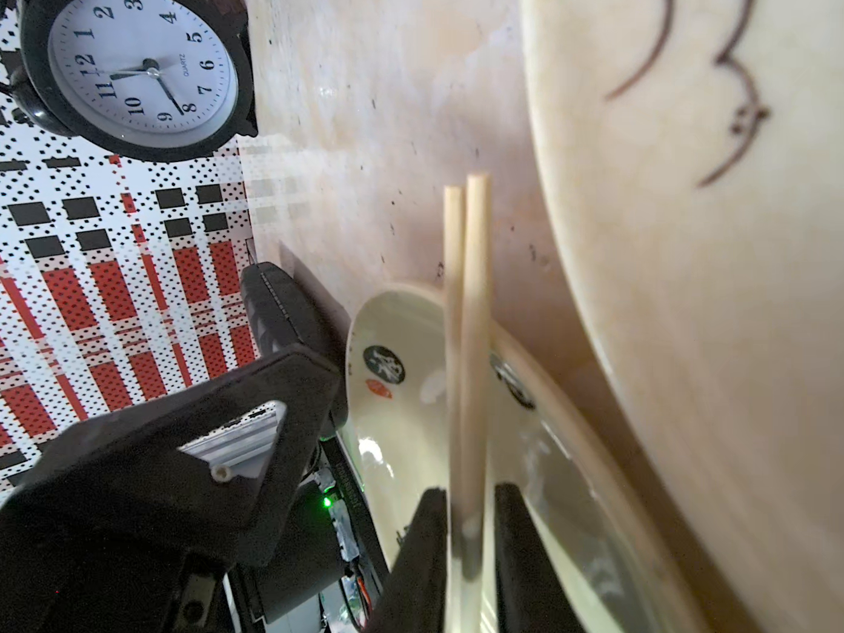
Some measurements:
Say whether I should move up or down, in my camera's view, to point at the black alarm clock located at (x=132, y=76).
Up.
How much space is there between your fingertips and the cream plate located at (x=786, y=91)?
9.4 centimetres.
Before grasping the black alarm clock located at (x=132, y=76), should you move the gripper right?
No.
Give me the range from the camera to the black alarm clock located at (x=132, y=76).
23.1 centimetres.
